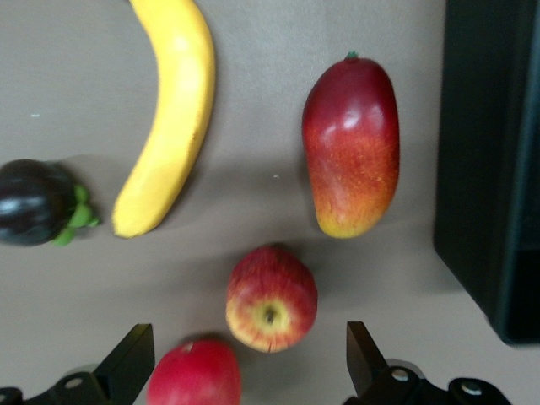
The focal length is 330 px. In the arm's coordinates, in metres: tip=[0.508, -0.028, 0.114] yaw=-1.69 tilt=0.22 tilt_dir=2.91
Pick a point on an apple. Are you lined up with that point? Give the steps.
Apple: at (272, 297)
Spot straight below the gripper: (260, 259)
Error right in the picture ≈ 0.008 m
Error up in the picture ≈ -0.019 m
Picture right, in the arm's axes = (cos(yaw), sin(yaw)) = (cos(-1.69), sin(-1.69)) = (-0.119, -0.993)
Picture up, in the arm's axes = (-sin(yaw), cos(yaw)) = (0.993, -0.119)
Move = error right × picture right + error up × picture up = 0.008 × (-0.119, -0.993) + (-0.019) × (0.993, -0.119) = (-0.020, -0.006) m
Target = tip + move = (0.508, -0.028) + (-0.020, -0.006) = (0.488, -0.034) m
Distance to move = √((-0.020)² + (-0.006)²) = 0.021 m
Lined up (within 0.02 m)? 0.021 ≥ 0.02, so no
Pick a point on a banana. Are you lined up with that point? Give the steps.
Banana: at (169, 110)
Spot straight below the gripper: (260, 259)
Error right in the picture ≈ -0.056 m
Error up in the picture ≈ 0.106 m
Picture right, in the arm's axes = (cos(yaw), sin(yaw)) = (cos(-1.69), sin(-1.69)) = (-0.119, -0.993)
Picture up, in the arm's axes = (-sin(yaw), cos(yaw)) = (0.993, -0.119)
Move = error right × picture right + error up × picture up = -0.056 × (-0.119, -0.993) + 0.106 × (0.993, -0.119) = (0.112, 0.043) m
Target = tip + move = (0.508, -0.028) + (0.112, 0.043) = (0.620, 0.015) m
Distance to move = √(0.112² + 0.043²) = 0.120 m
Lined up (within 0.02 m)? 0.120 ≥ 0.02, so no
